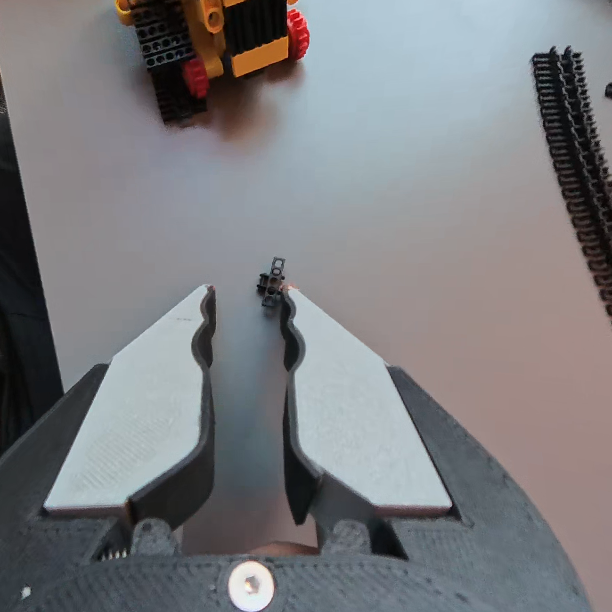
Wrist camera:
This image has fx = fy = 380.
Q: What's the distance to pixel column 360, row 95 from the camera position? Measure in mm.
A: approx. 185 millimetres
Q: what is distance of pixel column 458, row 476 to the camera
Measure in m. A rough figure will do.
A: approx. 0.07 metres
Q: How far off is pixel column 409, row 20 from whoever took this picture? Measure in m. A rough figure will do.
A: approx. 0.20 metres
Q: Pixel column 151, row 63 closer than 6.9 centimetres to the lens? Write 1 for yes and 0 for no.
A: 0
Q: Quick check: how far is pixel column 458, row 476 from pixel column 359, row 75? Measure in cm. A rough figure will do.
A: approx. 18 centimetres
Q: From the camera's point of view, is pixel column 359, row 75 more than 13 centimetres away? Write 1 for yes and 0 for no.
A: 1
